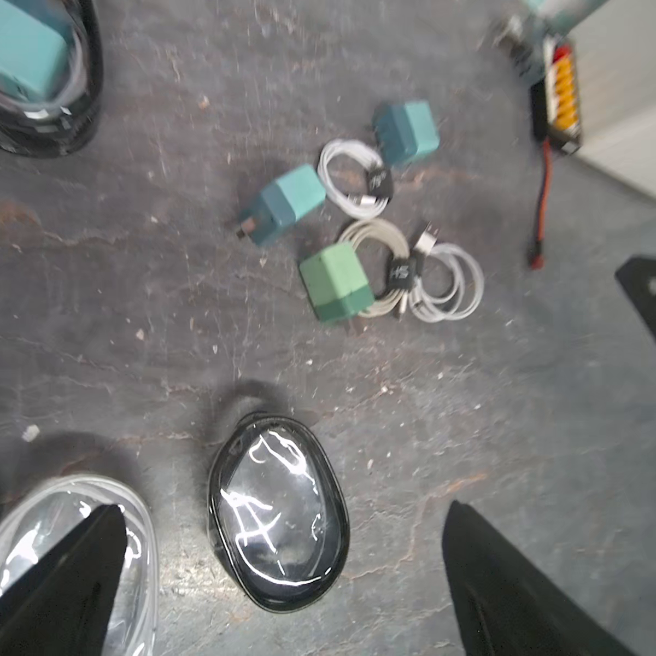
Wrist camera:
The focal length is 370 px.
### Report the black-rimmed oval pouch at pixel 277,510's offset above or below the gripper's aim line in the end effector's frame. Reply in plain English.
Go 131 millimetres down.

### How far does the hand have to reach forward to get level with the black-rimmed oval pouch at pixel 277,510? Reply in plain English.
It's 103 millimetres.

